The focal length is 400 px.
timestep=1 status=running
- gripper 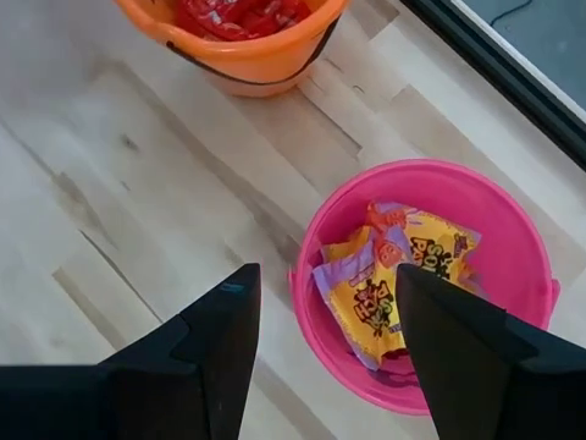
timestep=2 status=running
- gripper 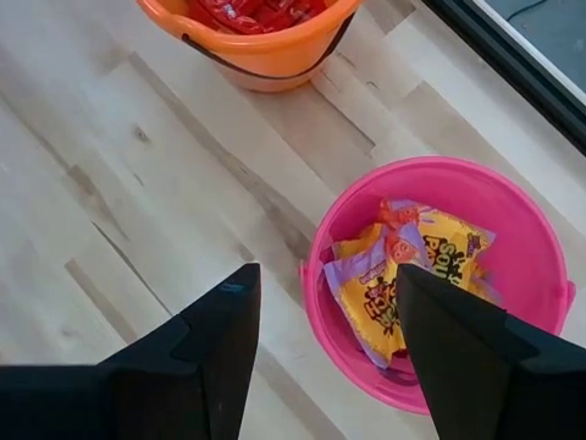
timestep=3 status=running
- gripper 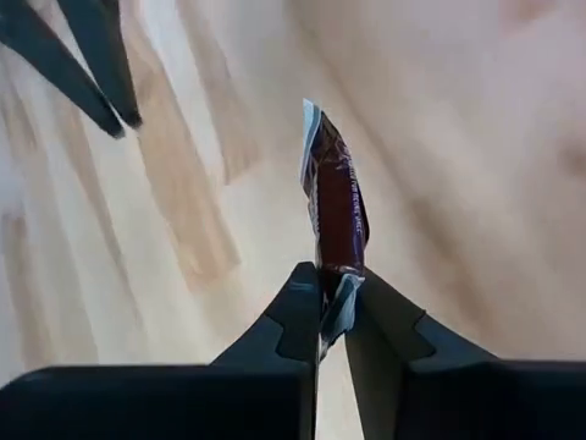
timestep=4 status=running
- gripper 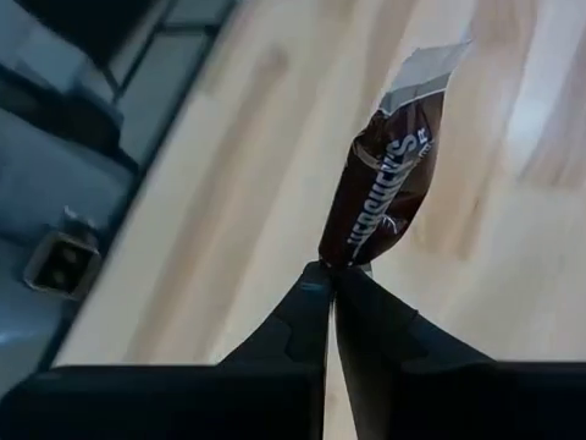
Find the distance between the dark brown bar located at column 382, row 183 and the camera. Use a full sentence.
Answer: By my estimate, the dark brown bar located at column 382, row 183 is 0.086 m from the camera.
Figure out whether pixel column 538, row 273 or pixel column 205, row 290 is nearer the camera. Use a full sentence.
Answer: Pixel column 205, row 290 and pixel column 538, row 273 differ in depth, and the closer of them is pixel column 538, row 273.
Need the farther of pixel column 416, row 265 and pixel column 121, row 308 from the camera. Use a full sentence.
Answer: Checking pixel column 416, row 265 against pixel column 121, row 308, the farther from the camera turns out to be pixel column 121, row 308.
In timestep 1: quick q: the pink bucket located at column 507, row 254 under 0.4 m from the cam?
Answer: Yes
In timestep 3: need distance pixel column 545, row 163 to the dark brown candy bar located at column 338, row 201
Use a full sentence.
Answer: The real-world distance between pixel column 545, row 163 and the dark brown candy bar located at column 338, row 201 is approximately 0.124 m.
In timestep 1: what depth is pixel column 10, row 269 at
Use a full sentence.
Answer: From where the picture was taken, pixel column 10, row 269 is about 0.352 m away.
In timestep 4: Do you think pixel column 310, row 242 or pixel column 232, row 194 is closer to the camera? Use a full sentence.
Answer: In the depth comparison of pixel column 310, row 242 and pixel column 232, row 194, the closer one is pixel column 310, row 242.
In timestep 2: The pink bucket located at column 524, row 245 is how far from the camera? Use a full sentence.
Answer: The pink bucket located at column 524, row 245 has a depth from the camera of 0.242 m.
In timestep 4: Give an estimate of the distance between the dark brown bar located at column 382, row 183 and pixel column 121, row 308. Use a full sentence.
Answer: A straight line from the dark brown bar located at column 382, row 183 to pixel column 121, row 308 would be 0.277 m long.
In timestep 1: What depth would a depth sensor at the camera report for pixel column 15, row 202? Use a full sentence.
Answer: By my estimate, pixel column 15, row 202 is 0.360 m from the camera.
